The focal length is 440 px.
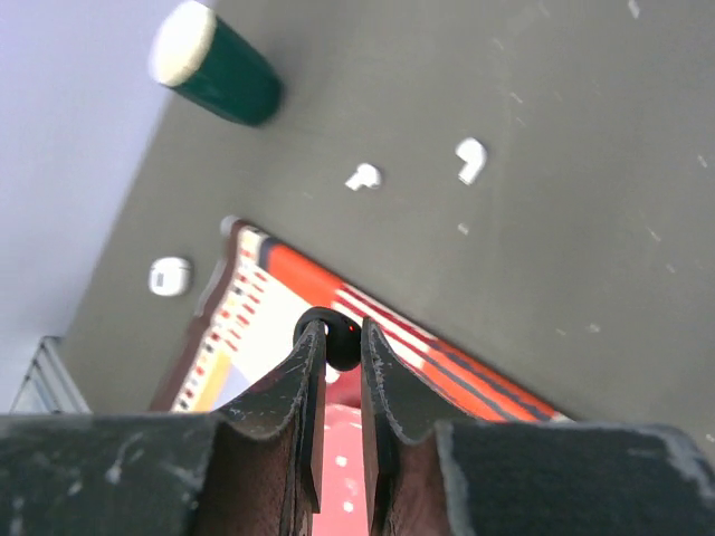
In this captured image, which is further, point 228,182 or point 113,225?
point 113,225

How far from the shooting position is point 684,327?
24.5 centimetres

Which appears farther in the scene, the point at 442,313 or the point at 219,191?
the point at 219,191

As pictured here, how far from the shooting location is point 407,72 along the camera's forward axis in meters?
0.396

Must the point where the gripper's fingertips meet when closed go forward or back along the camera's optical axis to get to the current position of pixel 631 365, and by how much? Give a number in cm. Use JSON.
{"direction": "forward", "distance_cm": 10.6}

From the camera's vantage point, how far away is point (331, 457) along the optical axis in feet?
1.122

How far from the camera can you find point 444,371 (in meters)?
0.301

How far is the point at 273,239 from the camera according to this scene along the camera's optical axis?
1.421ft

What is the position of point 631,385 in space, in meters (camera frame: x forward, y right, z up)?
(0.253, 0.160, -0.067)

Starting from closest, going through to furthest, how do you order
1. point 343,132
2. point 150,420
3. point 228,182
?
point 150,420 < point 343,132 < point 228,182

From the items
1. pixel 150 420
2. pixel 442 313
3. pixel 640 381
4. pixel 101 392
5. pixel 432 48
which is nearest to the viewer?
pixel 150 420

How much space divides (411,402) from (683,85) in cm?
30.5

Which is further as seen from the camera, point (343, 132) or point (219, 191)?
point (219, 191)

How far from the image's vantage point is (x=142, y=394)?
52.1 cm

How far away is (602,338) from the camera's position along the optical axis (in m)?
0.266

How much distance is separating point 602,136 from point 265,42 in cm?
41.1

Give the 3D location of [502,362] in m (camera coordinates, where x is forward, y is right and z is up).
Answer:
(0.296, 0.098, -0.062)

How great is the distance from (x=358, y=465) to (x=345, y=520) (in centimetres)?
4.2

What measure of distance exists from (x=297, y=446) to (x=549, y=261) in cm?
27.2

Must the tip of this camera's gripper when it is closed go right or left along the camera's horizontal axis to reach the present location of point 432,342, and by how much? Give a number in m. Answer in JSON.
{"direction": "right", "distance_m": 0.058}

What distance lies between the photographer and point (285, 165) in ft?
1.510

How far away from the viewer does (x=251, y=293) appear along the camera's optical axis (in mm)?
445

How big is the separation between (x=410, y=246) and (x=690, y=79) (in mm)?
210

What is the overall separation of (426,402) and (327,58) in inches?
17.86

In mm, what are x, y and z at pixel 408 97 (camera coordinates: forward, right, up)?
(389, 46, 155)

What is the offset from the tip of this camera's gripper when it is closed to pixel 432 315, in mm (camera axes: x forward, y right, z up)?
(183, 61, -13)

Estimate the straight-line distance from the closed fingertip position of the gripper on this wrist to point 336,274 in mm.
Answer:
244
